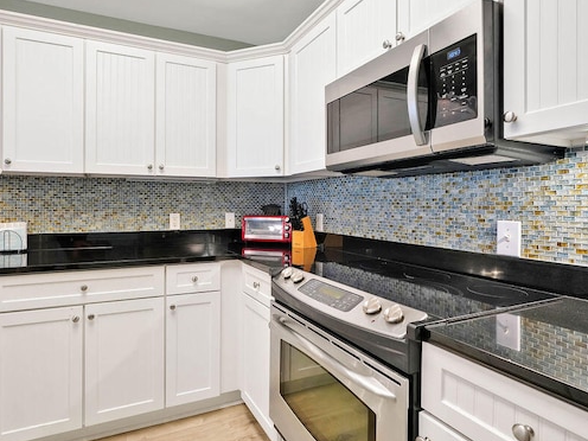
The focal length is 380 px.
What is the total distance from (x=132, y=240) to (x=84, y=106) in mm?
870

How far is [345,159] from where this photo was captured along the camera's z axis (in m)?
1.68

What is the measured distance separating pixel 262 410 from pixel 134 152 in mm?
1606

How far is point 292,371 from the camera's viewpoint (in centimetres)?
157

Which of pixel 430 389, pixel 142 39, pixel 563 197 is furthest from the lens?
pixel 142 39

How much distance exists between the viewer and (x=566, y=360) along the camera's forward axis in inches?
29.9

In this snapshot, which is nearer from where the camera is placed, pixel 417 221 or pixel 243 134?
pixel 417 221

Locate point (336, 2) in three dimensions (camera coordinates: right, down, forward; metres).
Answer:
(0.20, -1.04, 1.84)

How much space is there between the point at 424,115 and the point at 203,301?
1.47 metres

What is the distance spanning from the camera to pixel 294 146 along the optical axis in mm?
2278

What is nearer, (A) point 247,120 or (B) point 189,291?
(B) point 189,291

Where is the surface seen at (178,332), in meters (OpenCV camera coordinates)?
(-0.63, 0.61, 2.02)

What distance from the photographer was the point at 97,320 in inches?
71.2

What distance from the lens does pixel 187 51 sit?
2319 mm

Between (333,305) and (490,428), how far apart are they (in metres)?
0.56

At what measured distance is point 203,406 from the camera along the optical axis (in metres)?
2.12

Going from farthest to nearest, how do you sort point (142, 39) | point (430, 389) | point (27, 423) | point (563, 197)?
point (142, 39) > point (27, 423) > point (563, 197) > point (430, 389)

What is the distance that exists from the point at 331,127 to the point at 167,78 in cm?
114

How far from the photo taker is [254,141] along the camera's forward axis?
7.92ft

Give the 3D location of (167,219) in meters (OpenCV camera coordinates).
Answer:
(-0.88, 0.00, 2.56)

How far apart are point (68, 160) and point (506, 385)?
86.4 inches

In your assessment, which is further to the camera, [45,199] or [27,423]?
[45,199]

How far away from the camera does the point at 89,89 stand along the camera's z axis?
81.2 inches
